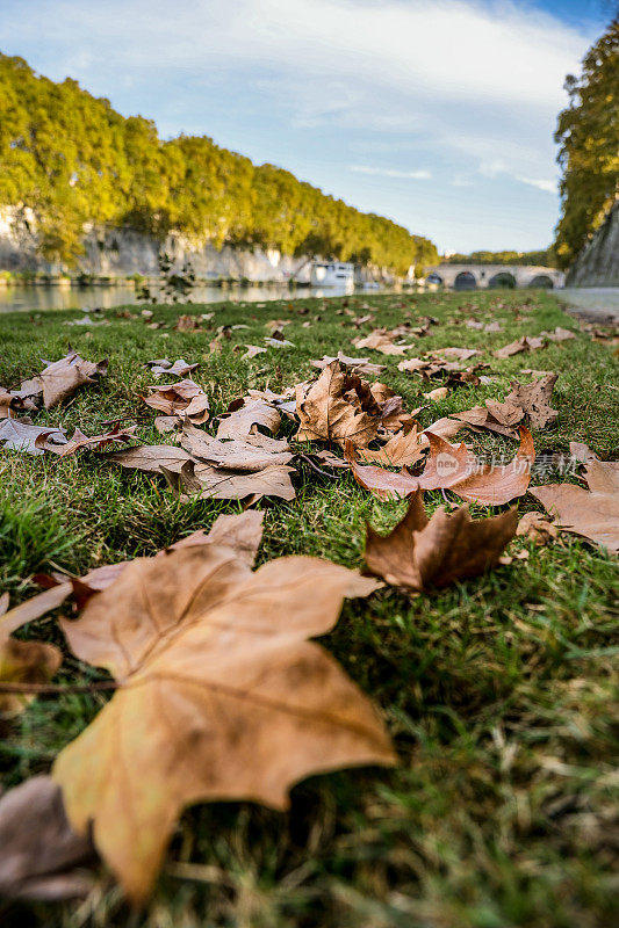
Please tell me the depth of the fallen dry leaf at (x=210, y=698) as seen from the camera. Answer in mm. Digits only. -> 251
Please tell me the depth of the point at (x=210, y=564) as seen from the camera. Answer in mm. Digits only. -> 254
Please tell me the depth of the point at (x=145, y=759) as seen from the camera. Answer in mm. Digits only. -> 250
Please tell me the depth of the point at (x=409, y=454) as seen from the camera. Answer in mm. Digits only. -> 265
Please tell me the depth of the point at (x=617, y=739) as seen from the camera. Answer in mm. Digits only. -> 251
how far apart the point at (x=210, y=564) and the fallen dry leaf at (x=210, y=698)
Answer in mm. Digits only. -> 58
